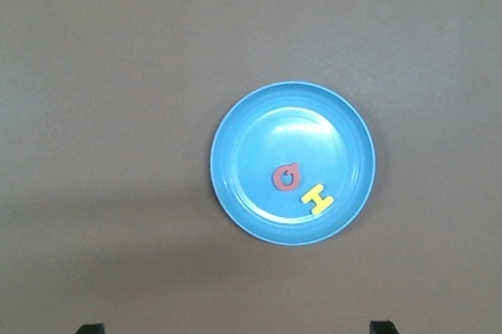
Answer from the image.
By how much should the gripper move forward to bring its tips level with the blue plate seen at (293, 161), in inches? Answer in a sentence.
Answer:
The gripper's remaining advance to be level with the blue plate seen at (293, 161) is 15.5 in.
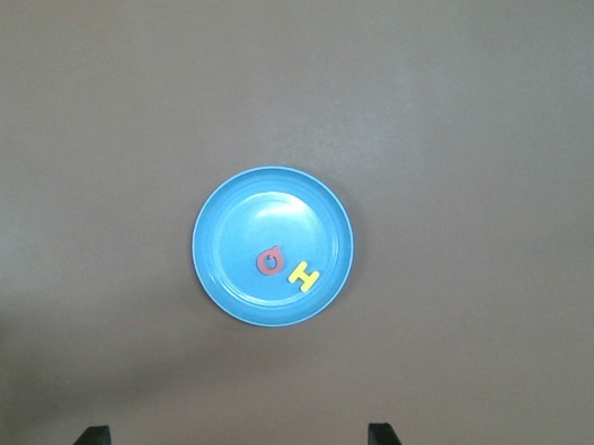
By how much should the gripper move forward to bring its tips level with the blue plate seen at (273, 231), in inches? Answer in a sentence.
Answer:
The gripper's remaining advance to be level with the blue plate seen at (273, 231) is 15.6 in.
